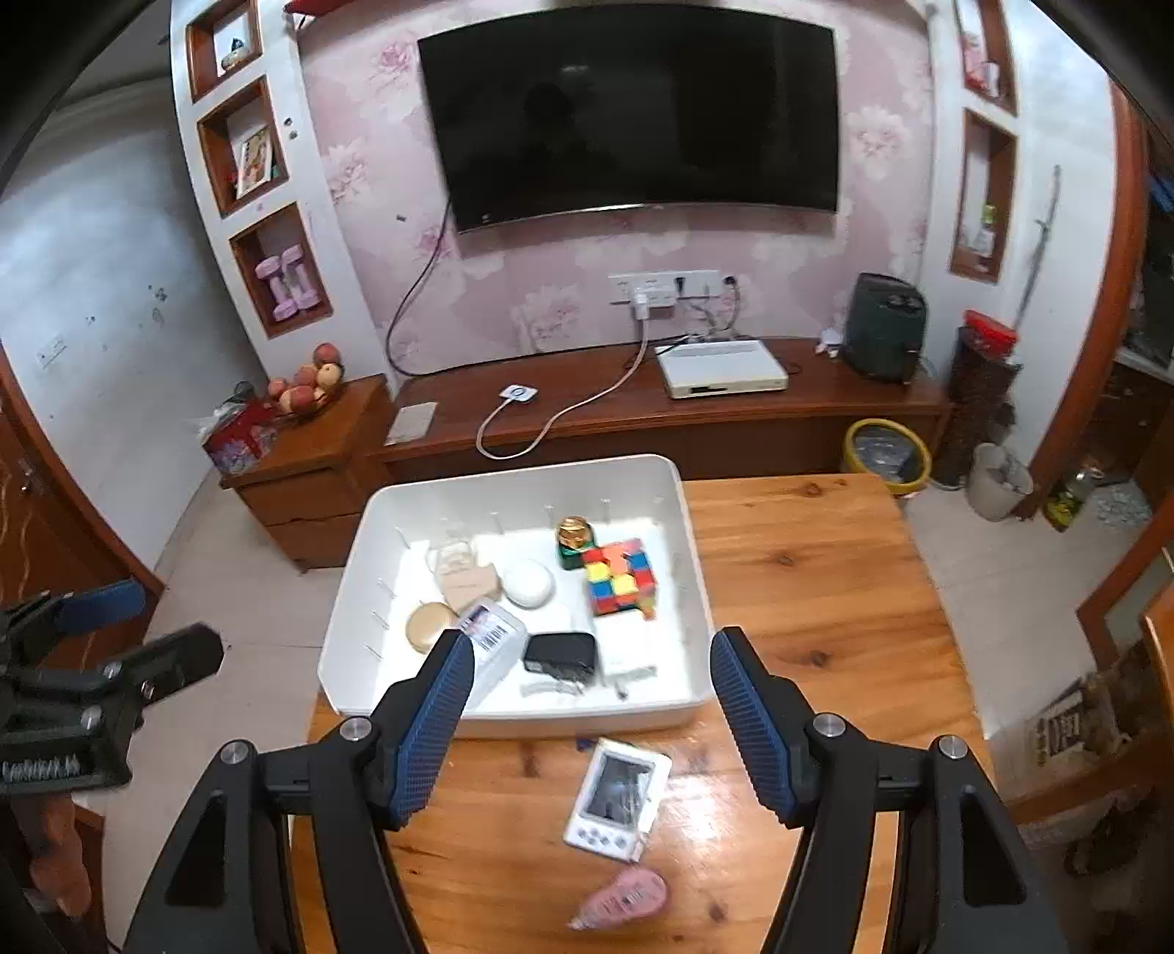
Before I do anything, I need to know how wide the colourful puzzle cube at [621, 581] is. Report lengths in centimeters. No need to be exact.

around 5 centimeters

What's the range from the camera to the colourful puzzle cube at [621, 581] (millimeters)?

around 371 millimeters

